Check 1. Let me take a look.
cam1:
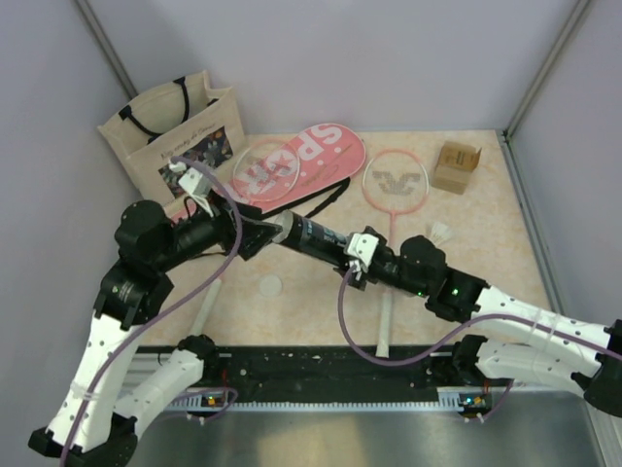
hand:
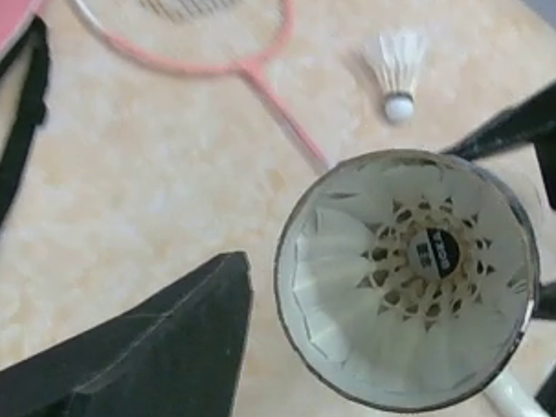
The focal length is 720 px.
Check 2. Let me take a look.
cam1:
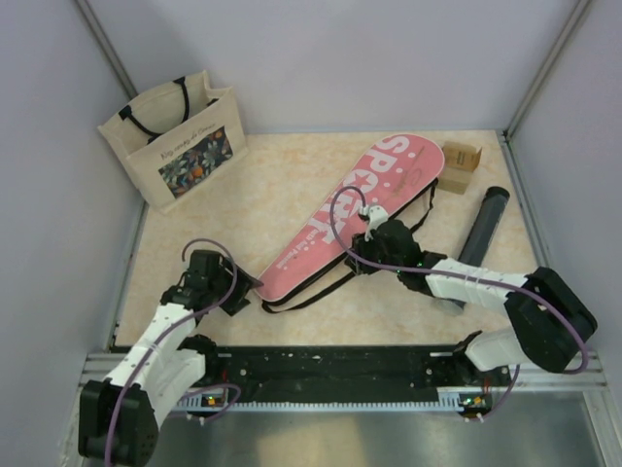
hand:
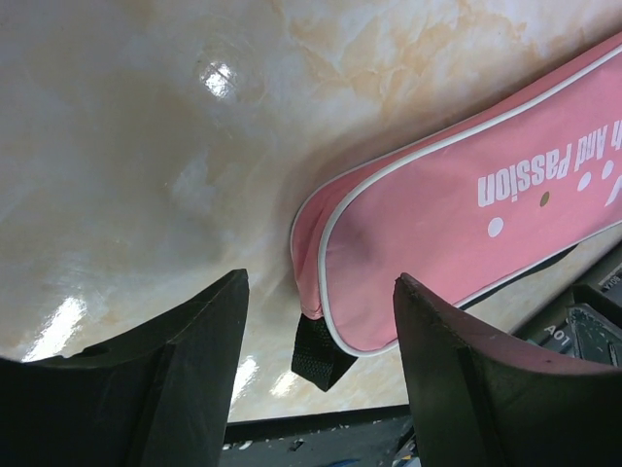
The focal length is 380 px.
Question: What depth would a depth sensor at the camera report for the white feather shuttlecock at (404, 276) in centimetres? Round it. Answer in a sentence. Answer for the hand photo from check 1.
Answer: Its depth is about 20 cm.

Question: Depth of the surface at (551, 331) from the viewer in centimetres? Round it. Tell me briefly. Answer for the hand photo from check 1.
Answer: Looks like 60 cm.

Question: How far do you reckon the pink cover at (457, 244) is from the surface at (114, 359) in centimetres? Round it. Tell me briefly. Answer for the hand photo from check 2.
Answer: approx 15 cm

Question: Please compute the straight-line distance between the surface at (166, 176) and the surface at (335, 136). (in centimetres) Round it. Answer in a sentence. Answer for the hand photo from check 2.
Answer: The distance is about 7 cm.

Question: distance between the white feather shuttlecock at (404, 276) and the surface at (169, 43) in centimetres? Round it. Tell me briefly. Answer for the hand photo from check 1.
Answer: Just about 49 cm.

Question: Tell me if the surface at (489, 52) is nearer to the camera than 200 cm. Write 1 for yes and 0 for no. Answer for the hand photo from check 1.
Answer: 1

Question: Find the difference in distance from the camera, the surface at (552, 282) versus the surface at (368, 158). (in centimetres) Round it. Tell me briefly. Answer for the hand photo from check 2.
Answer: 32 cm behind.

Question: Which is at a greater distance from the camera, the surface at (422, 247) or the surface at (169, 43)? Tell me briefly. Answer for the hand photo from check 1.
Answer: Looks like the surface at (169, 43).

